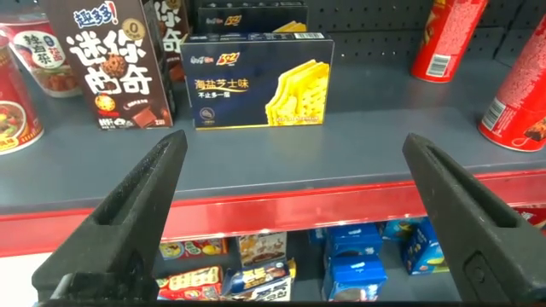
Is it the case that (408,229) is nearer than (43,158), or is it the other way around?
(43,158)

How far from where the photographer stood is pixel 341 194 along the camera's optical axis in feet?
0.852

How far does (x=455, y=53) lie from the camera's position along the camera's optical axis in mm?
412

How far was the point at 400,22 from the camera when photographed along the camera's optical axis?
0.457 metres

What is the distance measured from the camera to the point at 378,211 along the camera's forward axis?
267 mm

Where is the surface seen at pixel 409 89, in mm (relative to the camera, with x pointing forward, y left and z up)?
(420, -205, 102)

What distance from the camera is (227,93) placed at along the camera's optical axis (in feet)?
0.953

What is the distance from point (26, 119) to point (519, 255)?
0.370 m

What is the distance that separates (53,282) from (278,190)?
0.668 ft

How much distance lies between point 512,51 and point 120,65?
2.175 feet

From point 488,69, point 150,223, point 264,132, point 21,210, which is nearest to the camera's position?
point 150,223

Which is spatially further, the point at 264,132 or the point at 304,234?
the point at 304,234

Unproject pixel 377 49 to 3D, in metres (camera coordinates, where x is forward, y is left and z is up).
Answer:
(0.476, -0.178, 0.182)

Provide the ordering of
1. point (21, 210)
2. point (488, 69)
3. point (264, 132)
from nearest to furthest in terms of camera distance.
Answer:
1. point (21, 210)
2. point (264, 132)
3. point (488, 69)

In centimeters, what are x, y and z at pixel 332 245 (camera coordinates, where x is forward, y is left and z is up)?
(51.5, -11.0, -16.3)

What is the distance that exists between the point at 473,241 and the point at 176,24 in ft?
1.234

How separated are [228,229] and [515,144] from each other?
325 millimetres

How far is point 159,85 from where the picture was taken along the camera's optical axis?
0.919 feet

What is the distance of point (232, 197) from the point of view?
0.818 feet

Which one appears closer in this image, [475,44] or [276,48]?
[276,48]

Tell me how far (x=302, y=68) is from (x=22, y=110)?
0.276 m

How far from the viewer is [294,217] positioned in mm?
259

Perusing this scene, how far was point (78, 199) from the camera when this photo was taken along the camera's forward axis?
0.234m
